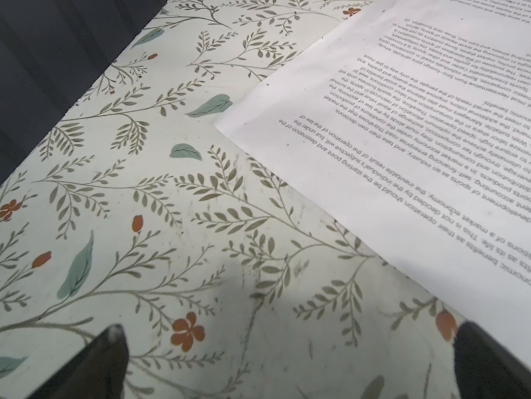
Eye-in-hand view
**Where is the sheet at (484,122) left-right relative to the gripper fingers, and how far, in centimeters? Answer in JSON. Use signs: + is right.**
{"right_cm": 11.5}

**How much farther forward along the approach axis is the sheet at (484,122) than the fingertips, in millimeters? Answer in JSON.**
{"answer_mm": 116}

